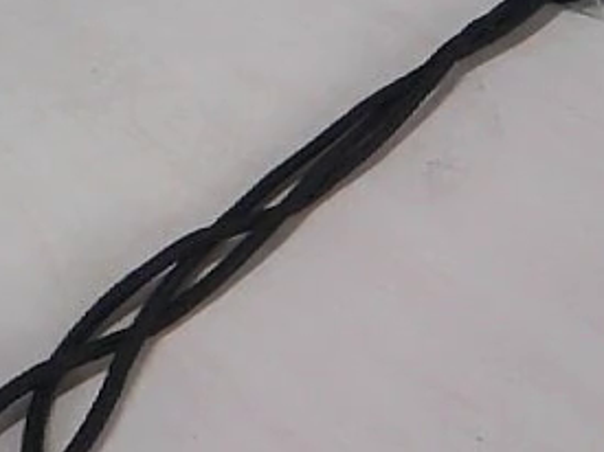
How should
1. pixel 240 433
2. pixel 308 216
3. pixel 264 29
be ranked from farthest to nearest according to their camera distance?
pixel 264 29, pixel 308 216, pixel 240 433

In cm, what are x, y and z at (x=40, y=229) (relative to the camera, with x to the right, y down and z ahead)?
(-10.0, 0.1, 40.7)

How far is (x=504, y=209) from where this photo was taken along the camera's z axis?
46.2cm

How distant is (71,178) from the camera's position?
1.407 ft

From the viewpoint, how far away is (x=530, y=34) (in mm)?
555

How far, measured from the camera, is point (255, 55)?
0.505 m

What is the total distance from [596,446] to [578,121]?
17.7 centimetres

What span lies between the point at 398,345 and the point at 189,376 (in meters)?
0.079

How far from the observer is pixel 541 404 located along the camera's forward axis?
1.290 feet

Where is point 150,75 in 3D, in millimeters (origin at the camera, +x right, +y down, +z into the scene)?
(-67, -67, 482)

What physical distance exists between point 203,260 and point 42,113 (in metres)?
0.104

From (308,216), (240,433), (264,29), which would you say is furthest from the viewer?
(264,29)

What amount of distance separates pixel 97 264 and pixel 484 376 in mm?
146

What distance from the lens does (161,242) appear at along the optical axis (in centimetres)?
41.3

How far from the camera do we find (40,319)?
37.6 cm

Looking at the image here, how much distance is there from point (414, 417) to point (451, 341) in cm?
4.0

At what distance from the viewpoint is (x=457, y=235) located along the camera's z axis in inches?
17.57

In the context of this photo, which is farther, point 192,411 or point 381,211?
point 381,211

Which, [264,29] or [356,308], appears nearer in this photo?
[356,308]

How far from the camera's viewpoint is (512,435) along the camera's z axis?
15.03 inches

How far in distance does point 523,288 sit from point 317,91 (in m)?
0.131

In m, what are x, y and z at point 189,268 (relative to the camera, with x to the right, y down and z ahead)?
(-0.042, 0.016, 0.403)
